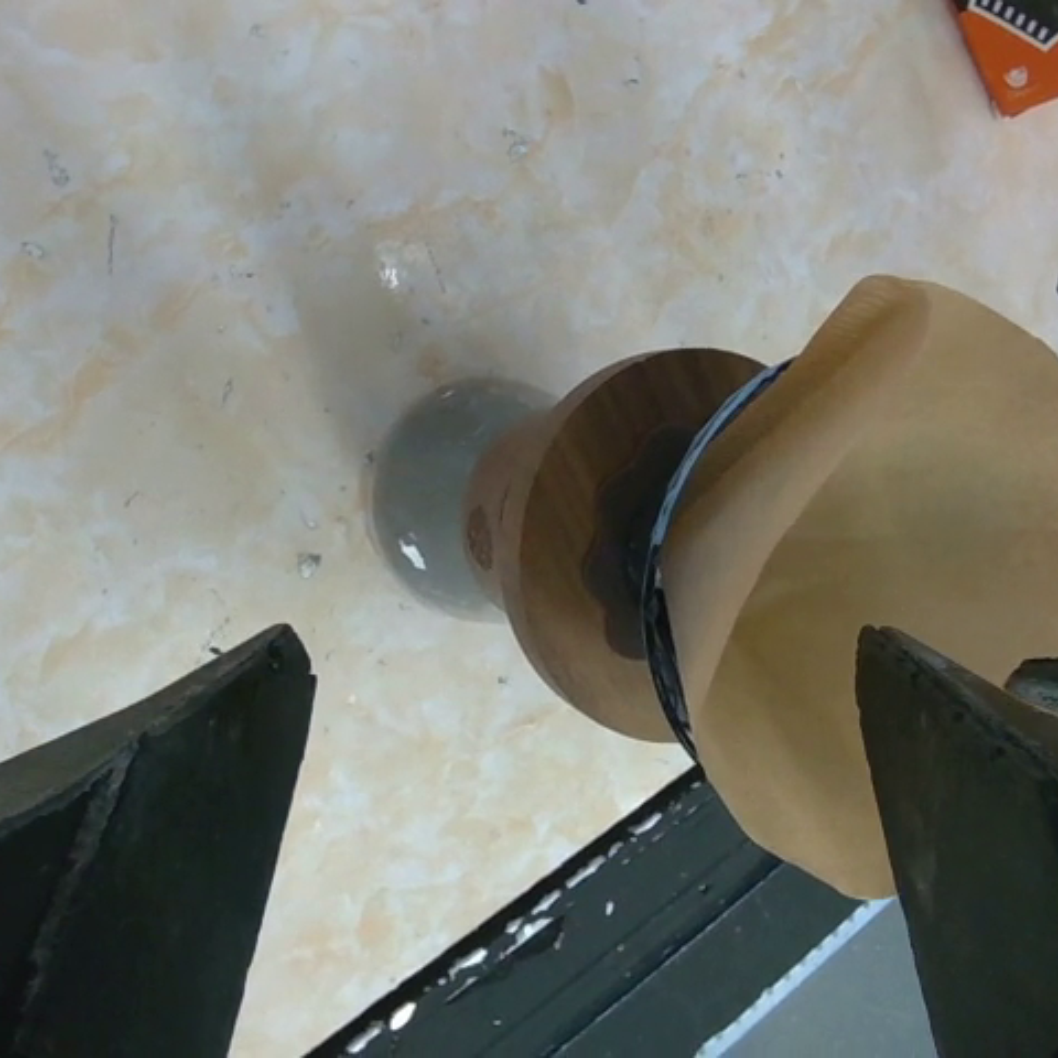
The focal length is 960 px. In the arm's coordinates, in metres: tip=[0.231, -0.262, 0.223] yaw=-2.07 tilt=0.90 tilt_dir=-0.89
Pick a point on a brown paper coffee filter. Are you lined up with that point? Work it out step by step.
Brown paper coffee filter: pixel (900, 505)
Where the gripper would land if lowered straight down: (325, 552)
Error right in the picture: about 0.087 m
Error up in the picture: about 0.021 m
Picture right, in the arm's axes = (cos(yaw), sin(yaw)) = (cos(-2.07), sin(-2.07)) = (-0.479, -0.878)
Picture up, in the arm's axes = (-sin(yaw), cos(yaw)) = (0.878, -0.479)
Move = error right * picture right + error up * picture up = 0.087 * (-0.479, -0.878) + 0.021 * (0.878, -0.479) = (-0.023, -0.086) m
New position = tip + move = (0.231, -0.262) + (-0.023, -0.086) = (0.208, -0.348) m
Distance to move = sqrt((-0.023)^2 + (-0.086)^2) = 0.089 m
Lined up (within 0.02 m)? 0.089 >= 0.02, so no
